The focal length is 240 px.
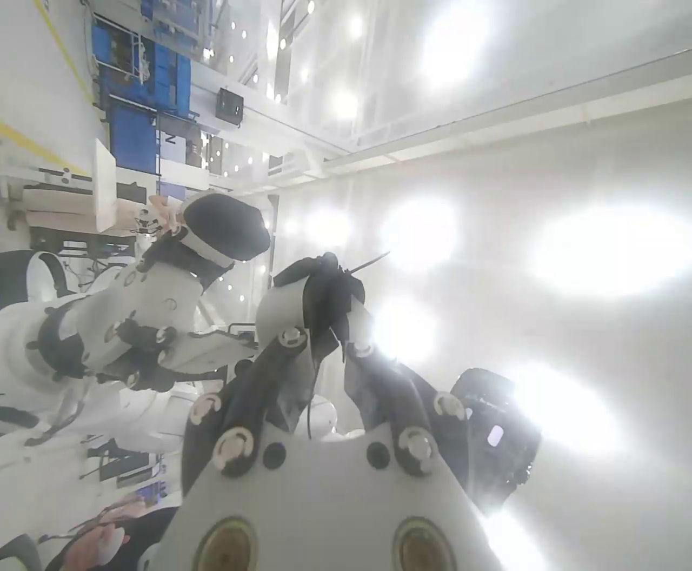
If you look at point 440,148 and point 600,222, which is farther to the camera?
point 440,148

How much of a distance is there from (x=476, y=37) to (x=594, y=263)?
3.488 m

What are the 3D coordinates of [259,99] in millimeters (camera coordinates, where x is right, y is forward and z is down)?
(-1712, 5612, -4273)

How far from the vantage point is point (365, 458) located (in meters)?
0.061

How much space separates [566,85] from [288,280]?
432.3 cm

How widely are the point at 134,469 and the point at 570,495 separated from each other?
242.14 inches

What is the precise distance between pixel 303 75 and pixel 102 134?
4.473m

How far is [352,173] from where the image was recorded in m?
5.543

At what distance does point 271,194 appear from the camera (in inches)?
278.21

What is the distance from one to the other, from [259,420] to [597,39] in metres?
4.547

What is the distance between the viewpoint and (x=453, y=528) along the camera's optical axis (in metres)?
0.050

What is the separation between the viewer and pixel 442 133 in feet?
12.225

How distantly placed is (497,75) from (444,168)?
1215 millimetres

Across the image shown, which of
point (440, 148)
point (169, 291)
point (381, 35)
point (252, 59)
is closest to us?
point (169, 291)

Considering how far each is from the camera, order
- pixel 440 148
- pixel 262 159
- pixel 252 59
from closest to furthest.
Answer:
pixel 440 148 < pixel 252 59 < pixel 262 159

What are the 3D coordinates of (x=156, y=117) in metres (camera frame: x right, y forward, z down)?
(-3.663, 5.010, -3.456)

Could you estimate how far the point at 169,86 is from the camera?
478.4 cm

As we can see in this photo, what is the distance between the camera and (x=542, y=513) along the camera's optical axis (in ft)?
8.862

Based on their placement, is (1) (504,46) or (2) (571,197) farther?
(1) (504,46)

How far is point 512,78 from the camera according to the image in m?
3.115

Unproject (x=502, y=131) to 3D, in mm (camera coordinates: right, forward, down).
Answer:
(2273, 3230, -2032)

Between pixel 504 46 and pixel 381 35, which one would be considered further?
pixel 381 35

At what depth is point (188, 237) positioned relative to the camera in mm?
167
